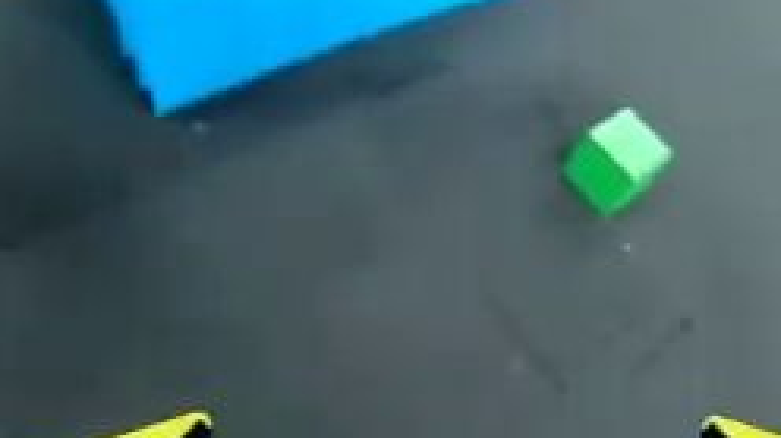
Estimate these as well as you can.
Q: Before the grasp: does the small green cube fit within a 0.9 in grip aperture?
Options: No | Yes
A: No
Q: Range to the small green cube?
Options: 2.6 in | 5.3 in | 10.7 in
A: 10.7 in
